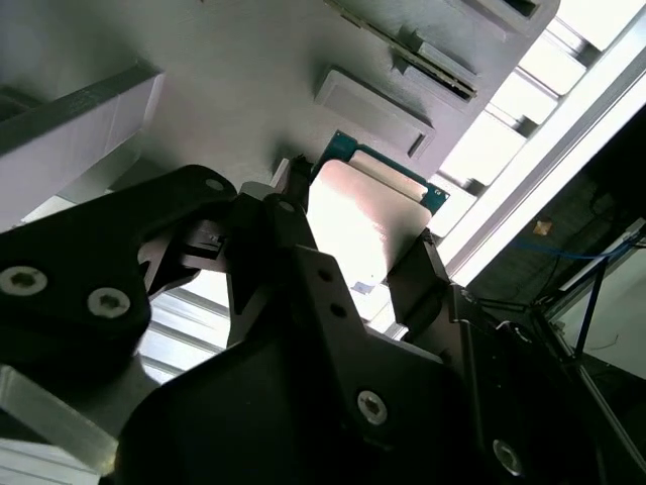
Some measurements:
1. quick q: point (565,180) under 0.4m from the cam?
Yep
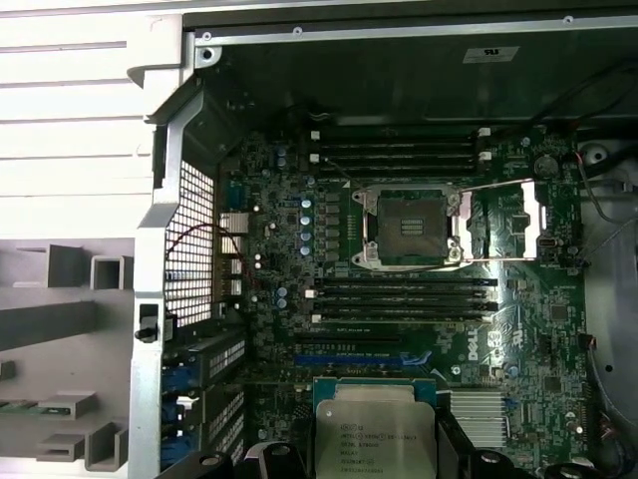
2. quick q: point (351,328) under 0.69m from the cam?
Yep
